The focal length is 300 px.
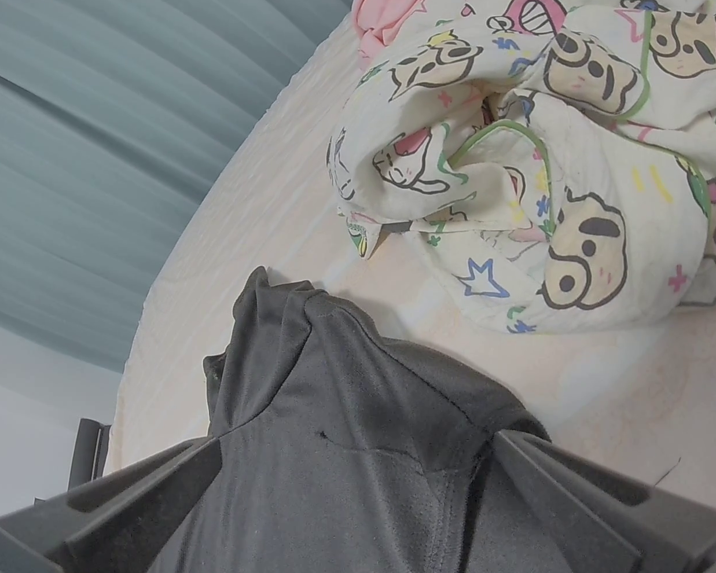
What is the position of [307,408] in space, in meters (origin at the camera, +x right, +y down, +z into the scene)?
(-0.030, 0.073, 0.170)

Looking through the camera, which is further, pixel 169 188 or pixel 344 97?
pixel 169 188

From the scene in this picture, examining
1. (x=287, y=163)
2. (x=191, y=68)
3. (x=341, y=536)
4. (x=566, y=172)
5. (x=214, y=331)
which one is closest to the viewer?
(x=566, y=172)

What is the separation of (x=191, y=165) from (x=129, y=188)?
13.66 inches

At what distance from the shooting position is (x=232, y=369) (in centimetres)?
24.3

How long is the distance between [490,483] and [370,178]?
13.0cm

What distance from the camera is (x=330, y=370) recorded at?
15.9 centimetres

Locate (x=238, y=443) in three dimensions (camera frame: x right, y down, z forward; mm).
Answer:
(-91, 120, 203)

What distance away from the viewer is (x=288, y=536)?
14.0 centimetres

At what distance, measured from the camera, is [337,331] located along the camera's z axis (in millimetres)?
155

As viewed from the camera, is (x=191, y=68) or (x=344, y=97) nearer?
(x=344, y=97)

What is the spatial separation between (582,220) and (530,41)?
0.07m

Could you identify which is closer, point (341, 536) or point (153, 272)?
point (341, 536)

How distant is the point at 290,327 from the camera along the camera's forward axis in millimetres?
194

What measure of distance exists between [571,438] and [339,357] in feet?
0.35

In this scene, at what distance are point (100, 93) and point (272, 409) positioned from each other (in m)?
1.53

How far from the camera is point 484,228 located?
0.14 meters

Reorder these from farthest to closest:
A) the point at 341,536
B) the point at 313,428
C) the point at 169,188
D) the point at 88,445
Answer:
the point at 88,445, the point at 169,188, the point at 313,428, the point at 341,536

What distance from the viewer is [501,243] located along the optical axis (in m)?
0.13

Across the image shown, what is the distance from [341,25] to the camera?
0.75m

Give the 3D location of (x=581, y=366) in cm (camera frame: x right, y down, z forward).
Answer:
(8.1, 2.9, 9.1)

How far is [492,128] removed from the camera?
0.10 m

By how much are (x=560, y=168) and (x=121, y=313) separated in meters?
2.29
